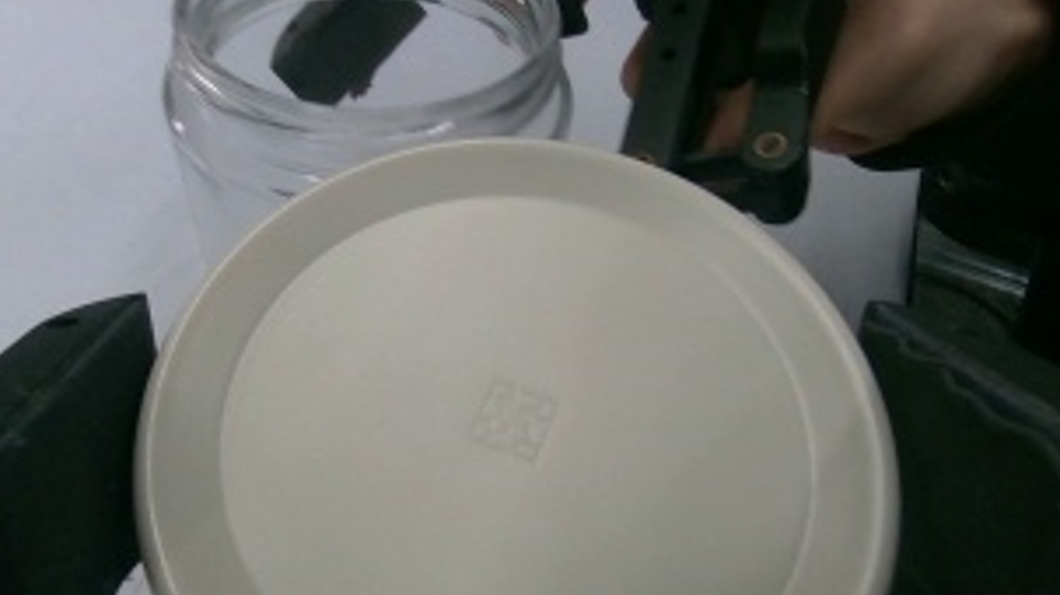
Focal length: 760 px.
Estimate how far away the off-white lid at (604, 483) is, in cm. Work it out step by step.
Actual size ≈ 7.8 cm
Edge pixels: (138, 483), (893, 483)
Apparent size = 893 − 138 = 755 px
Depth = focal length × actual size / apparent size = 760 × 7.8 / 755 = 7.9 cm
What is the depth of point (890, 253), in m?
0.320
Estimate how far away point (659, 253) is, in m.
0.088
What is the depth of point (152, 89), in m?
0.357
